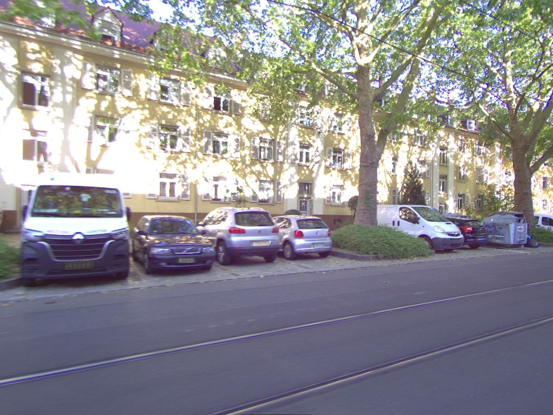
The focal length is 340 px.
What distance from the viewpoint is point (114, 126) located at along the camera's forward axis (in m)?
20.4

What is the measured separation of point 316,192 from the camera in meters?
26.9

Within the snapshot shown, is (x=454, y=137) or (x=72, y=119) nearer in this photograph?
(x=72, y=119)

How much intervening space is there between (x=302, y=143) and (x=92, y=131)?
46.9ft

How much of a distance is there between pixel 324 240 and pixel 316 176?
628 inches

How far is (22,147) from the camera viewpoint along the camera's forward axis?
65.0ft

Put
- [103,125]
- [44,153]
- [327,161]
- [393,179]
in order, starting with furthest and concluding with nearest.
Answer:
[393,179] → [327,161] → [103,125] → [44,153]

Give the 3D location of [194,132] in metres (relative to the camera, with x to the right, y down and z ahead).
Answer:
(-5.36, -4.71, 22.35)

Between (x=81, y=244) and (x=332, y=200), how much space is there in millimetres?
23049

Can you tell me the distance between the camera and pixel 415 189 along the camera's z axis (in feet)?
93.2

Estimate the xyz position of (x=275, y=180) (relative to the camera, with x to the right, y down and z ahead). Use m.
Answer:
(-0.06, -1.92, 25.21)

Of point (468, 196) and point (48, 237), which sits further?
point (468, 196)

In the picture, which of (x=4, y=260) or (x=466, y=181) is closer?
(x=4, y=260)

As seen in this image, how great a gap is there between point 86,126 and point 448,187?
32.9 m

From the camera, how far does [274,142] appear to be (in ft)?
82.5

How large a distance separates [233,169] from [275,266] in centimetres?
1496

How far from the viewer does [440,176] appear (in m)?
35.1

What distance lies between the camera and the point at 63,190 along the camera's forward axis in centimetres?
869

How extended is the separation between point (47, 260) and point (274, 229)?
580cm

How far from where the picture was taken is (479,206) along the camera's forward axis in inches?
1524

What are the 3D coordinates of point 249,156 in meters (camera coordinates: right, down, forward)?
(-1.94, -3.49, 24.20)

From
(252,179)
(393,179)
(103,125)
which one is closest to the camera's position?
(103,125)

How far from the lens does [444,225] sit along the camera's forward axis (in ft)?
45.7
